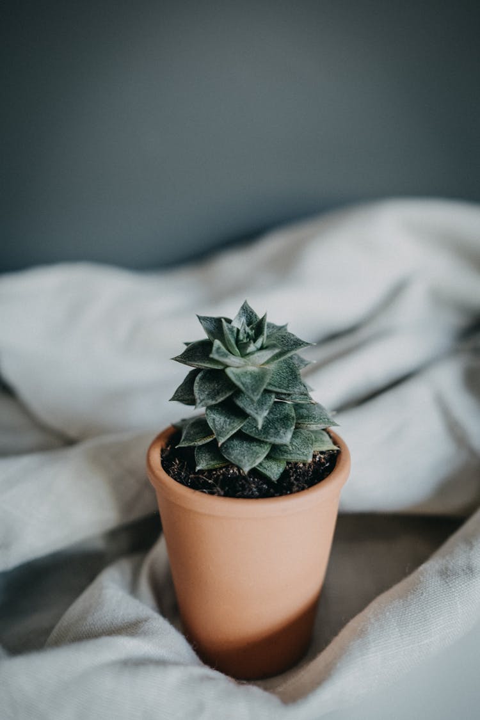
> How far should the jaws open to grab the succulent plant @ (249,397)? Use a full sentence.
The estimated width of the succulent plant @ (249,397) is 5.3 cm.
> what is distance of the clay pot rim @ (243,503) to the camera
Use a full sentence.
The camera sees the clay pot rim @ (243,503) at a depth of 21.7 cm.
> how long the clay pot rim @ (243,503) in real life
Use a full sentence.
Based on the photo, the length of the clay pot rim @ (243,503) is estimated at 5.8 cm.
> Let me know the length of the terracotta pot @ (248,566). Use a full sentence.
The physical length of the terracotta pot @ (248,566) comes to roughly 8.7 cm.
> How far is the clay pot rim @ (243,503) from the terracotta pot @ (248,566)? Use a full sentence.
distance from the clay pot rim @ (243,503) to the terracotta pot @ (248,566) is roughly 2.6 cm
